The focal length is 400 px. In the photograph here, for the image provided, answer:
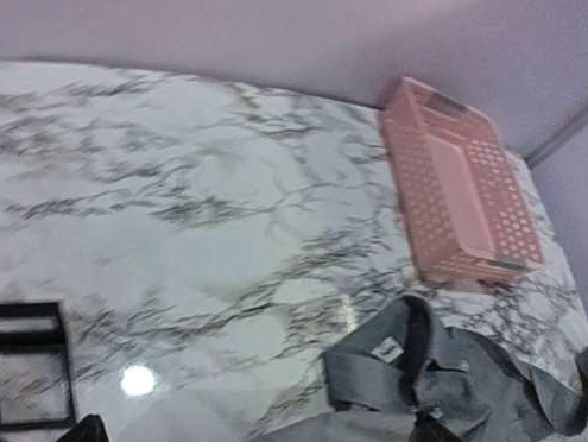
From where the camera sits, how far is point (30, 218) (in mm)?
316

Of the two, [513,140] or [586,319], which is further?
[513,140]

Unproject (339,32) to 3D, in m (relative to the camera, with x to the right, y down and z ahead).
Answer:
(0.062, -0.245, 0.489)

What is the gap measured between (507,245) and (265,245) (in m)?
0.40

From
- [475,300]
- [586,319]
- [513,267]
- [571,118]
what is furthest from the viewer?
[571,118]

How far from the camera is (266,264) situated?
1.331 ft

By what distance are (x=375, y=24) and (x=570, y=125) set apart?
605 mm

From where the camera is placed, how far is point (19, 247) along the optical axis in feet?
0.98

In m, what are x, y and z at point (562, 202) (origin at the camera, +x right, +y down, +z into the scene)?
(0.629, -0.047, 0.808)

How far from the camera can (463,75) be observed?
1.981 feet

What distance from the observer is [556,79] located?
2.107 ft

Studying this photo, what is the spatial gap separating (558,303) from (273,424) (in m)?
0.60

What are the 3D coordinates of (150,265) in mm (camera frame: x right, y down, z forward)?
(-130, 40, 350)

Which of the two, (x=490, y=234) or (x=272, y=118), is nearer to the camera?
(x=272, y=118)

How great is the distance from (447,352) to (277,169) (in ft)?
0.92

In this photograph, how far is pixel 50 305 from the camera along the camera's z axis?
9.03 inches

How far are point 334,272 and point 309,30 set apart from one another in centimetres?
30.2

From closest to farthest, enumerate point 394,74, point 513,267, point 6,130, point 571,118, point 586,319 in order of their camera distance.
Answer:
point 6,130 → point 513,267 → point 394,74 → point 586,319 → point 571,118

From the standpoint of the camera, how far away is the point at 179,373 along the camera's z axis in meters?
0.31

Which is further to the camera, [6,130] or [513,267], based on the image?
[513,267]

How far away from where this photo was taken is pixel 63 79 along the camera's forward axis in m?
0.40

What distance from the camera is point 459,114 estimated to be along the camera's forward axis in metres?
0.63

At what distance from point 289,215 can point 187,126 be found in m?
0.16
